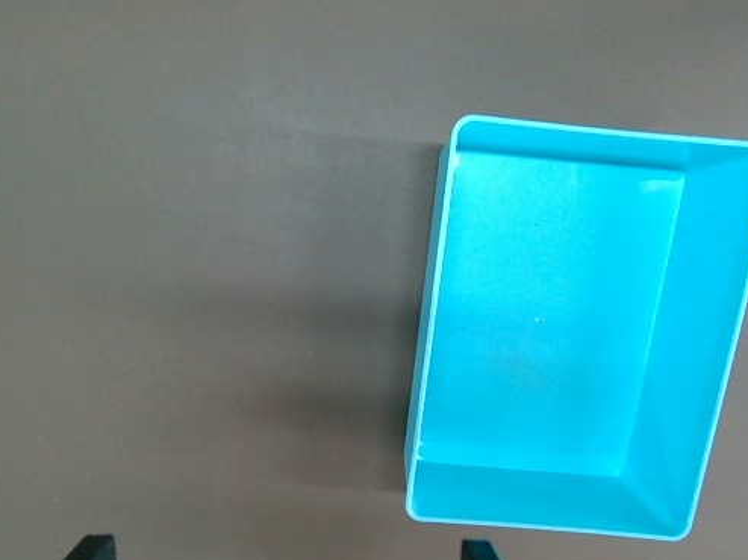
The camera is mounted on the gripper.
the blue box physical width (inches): 9.6
